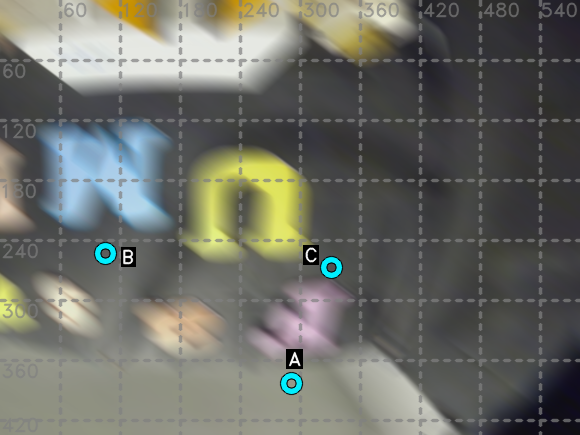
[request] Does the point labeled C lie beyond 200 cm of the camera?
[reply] No
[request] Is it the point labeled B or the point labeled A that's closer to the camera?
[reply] point labeled B
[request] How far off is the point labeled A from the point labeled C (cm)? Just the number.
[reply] 207.1
